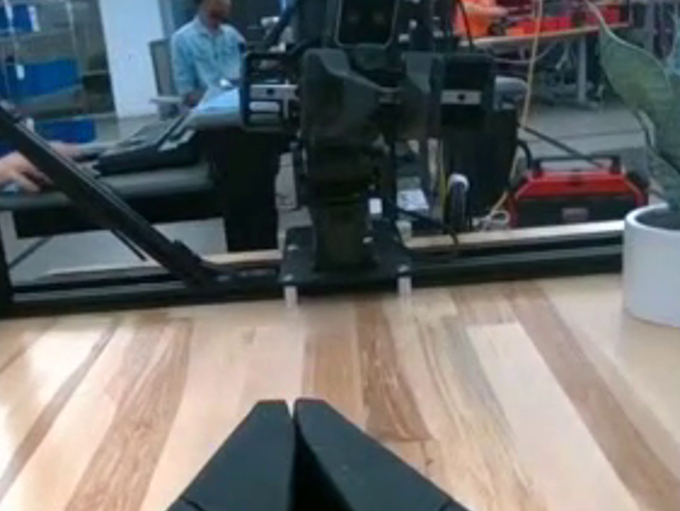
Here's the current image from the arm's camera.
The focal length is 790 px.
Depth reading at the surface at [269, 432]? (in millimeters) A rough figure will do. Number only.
91

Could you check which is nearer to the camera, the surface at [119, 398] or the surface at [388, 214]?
surface at [119, 398]

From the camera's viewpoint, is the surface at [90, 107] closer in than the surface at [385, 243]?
nope

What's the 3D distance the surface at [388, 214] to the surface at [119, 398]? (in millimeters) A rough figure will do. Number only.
364

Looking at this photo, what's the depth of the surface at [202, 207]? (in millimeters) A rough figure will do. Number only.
1082

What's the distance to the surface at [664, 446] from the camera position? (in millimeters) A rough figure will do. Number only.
474

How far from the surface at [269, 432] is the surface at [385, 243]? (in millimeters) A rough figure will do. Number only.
727

